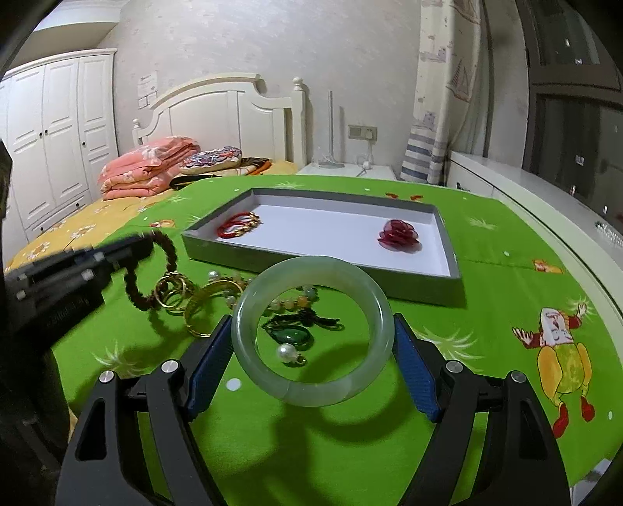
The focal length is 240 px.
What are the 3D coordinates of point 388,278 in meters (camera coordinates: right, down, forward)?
(0.063, 0.018, 0.192)

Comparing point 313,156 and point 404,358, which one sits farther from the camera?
point 313,156

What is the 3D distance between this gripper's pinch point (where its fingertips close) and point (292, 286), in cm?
2.4

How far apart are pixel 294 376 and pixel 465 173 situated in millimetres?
844

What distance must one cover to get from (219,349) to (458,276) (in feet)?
0.607

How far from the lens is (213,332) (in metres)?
0.092

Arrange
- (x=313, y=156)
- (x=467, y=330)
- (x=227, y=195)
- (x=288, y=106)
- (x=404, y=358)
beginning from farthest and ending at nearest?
1. (x=313, y=156)
2. (x=288, y=106)
3. (x=227, y=195)
4. (x=467, y=330)
5. (x=404, y=358)

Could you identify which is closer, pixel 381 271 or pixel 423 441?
pixel 423 441

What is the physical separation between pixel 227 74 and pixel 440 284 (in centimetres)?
168.8

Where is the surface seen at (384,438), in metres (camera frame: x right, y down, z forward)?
(0.041, 0.106, 0.106)

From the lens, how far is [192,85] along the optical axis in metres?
1.213

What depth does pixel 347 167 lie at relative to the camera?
1.298 m

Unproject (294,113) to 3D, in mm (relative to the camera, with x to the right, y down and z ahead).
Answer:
(-114, -864, 1264)

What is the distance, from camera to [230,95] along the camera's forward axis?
125.5cm

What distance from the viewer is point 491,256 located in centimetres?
25.1

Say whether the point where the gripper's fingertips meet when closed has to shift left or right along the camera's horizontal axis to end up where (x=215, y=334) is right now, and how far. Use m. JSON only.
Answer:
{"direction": "left", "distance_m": 0.042}

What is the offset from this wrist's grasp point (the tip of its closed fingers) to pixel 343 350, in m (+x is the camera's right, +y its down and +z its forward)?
(0.021, 0.030, 0.034)

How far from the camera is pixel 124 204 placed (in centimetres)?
108.5

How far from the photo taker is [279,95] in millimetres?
1250

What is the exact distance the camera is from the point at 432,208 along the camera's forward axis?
30.7 centimetres

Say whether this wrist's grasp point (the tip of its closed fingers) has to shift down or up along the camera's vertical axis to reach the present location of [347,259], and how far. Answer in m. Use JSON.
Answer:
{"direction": "up", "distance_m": 0.035}

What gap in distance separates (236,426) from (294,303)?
0.111 metres

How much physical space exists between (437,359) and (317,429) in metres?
0.087

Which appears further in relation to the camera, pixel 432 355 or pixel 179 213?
pixel 179 213

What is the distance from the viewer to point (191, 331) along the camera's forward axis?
17.3 cm

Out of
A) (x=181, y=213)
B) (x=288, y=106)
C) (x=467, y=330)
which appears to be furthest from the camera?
(x=288, y=106)

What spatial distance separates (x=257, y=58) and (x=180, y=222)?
56.76 inches
